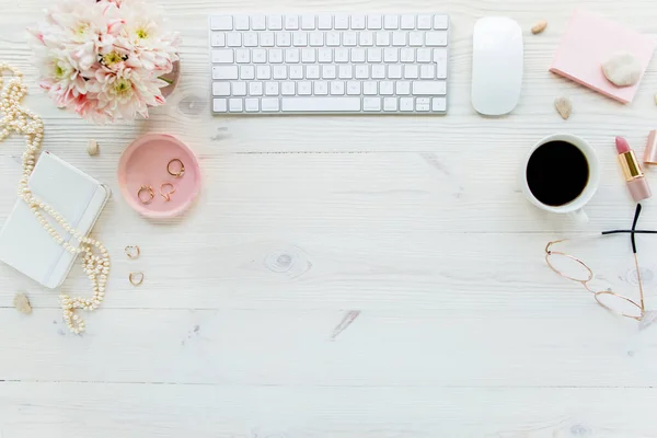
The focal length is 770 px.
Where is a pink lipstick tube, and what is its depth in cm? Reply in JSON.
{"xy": [632, 171], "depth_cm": 88.8}
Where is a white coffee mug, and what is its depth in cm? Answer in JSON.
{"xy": [585, 193], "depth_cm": 86.3}
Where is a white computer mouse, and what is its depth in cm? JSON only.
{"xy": [496, 65], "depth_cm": 88.5}
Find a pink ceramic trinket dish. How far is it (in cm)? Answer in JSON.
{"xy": [157, 174], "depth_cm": 91.1}
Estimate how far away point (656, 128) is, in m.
0.91
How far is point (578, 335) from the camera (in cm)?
91.6
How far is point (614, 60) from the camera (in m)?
0.89
